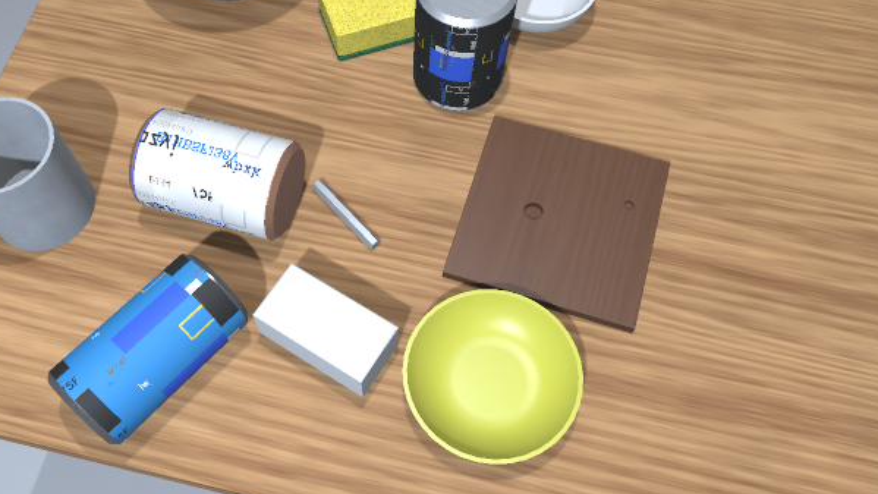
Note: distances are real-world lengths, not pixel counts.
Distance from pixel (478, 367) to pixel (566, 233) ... 12.3 cm
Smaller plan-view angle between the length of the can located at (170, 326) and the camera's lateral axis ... 49°
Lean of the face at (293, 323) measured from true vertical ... 90°
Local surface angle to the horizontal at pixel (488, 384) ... 0°
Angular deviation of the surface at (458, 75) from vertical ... 0°
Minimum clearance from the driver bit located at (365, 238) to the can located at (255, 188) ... 0.9 cm
